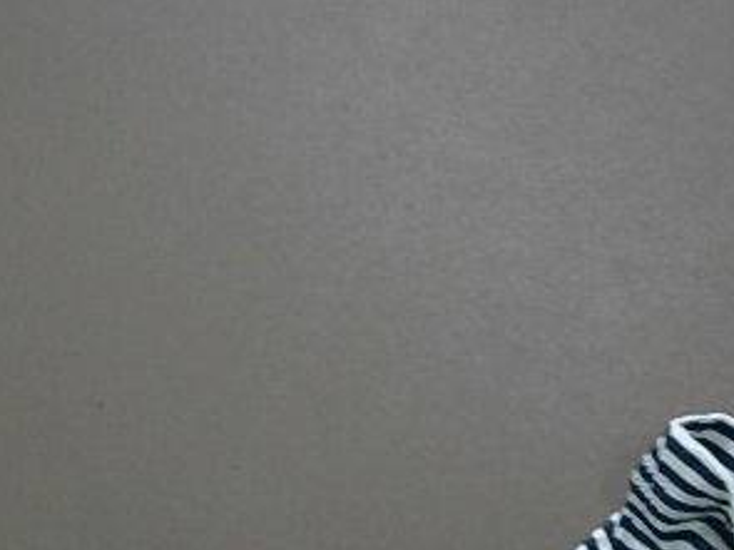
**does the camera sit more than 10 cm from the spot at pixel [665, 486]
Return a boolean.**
true

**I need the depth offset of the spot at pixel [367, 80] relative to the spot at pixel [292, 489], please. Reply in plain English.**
Compared with the spot at pixel [292, 489], the spot at pixel [367, 80] is farther from the lens by 6 cm.

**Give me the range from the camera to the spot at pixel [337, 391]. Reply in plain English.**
Judging by eye, the spot at pixel [337, 391] is 33 cm from the camera.

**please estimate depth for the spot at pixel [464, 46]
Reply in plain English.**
Along the camera's viewing axis, the spot at pixel [464, 46] is 37 cm out.

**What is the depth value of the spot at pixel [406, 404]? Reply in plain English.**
Seen from the camera, the spot at pixel [406, 404] lies at a depth of 32 cm.

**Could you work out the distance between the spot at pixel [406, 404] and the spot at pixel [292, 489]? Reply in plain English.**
From the spot at pixel [406, 404] to the spot at pixel [292, 489] it is 4 cm.

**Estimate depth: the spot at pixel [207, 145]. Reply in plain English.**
The spot at pixel [207, 145] lies at roughly 38 cm from the camera.

